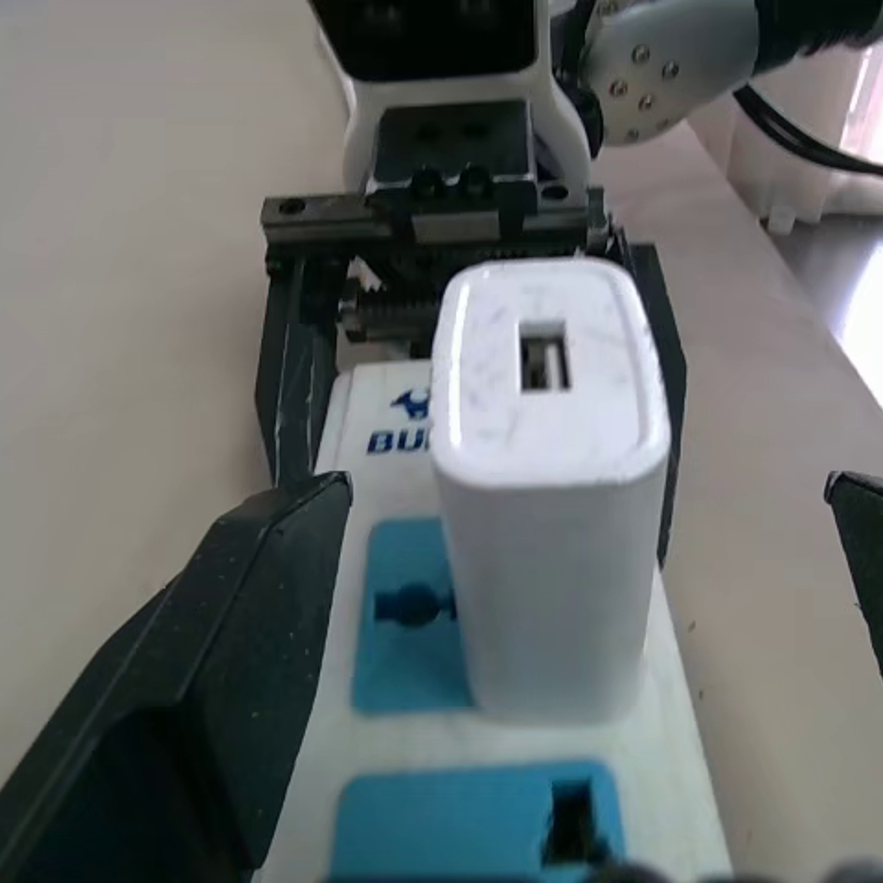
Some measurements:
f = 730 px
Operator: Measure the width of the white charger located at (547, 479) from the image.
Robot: 1.0 inches.
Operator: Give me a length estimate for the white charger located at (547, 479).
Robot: 2.7 inches.
